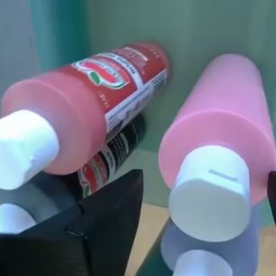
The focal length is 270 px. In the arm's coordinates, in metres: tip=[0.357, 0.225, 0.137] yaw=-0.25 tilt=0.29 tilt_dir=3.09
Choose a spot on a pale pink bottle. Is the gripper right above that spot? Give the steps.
Pale pink bottle: pixel (220, 148)
Where the gripper would land: (204, 181)
Gap right in the image ≈ 0.005 m
Gap up in the image ≈ 0.015 m
Image right, in the arm's axes = (cos(yaw), sin(yaw)) = (cos(-0.25), sin(-0.25)) = (0.969, -0.247)
Image up, in the arm's axes = (-sin(yaw), cos(yaw)) = (0.247, 0.969)
Move = gap right × image right + gap up × image up = 0.005 × (0.969, -0.247) + 0.015 × (0.247, 0.969) = (0.009, 0.013) m
Goal = tip + move = (0.357, 0.225) + (0.009, 0.013) = (0.366, 0.238) m
Length of the move = √(0.009² + 0.013²) = 0.016 m
Lined up (within 0.02 m)? 0.016 < 0.02, so yes
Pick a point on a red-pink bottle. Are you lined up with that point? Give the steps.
Red-pink bottle: pixel (80, 90)
Where the gripper would land: (204, 181)
Gap right in the image ≈ -0.063 m
Gap up in the image ≈ 0.030 m
Image right, in the arm's axes = (cos(yaw), sin(yaw)) = (cos(-0.25), sin(-0.25)) = (0.969, -0.247)
Image up, in the arm's axes = (-sin(yaw), cos(yaw)) = (0.247, 0.969)
Move = gap right × image right + gap up × image up = -0.063 × (0.969, -0.247) + 0.030 × (0.247, 0.969) = (-0.054, 0.045) m
Goal = tip + move = (0.357, 0.225) + (-0.054, 0.045) = (0.303, 0.270) m
Length of the move = √((-0.054)² + 0.045²) = 0.070 m
Lined up (within 0.02 m)? 0.070 ≥ 0.02, so no
